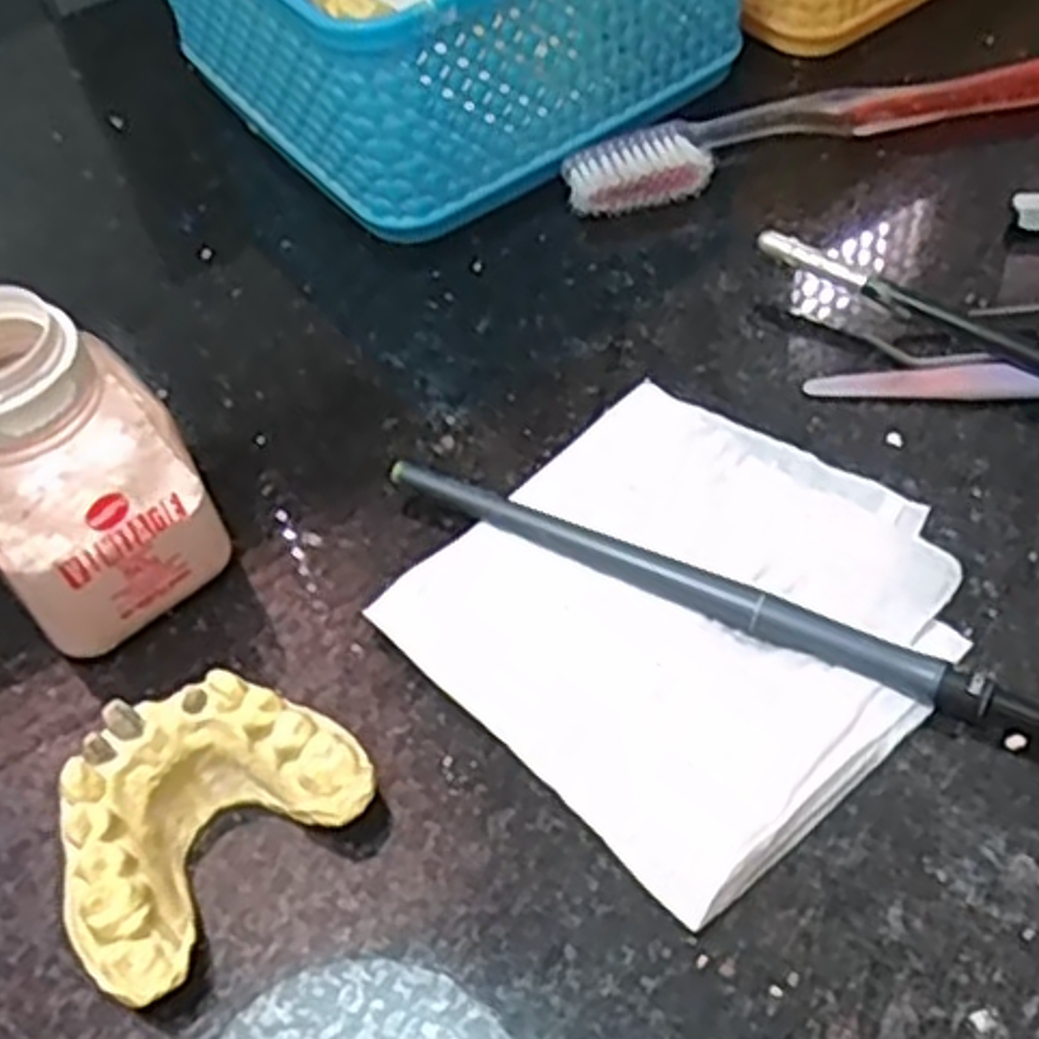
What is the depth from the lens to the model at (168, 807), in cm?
21.5
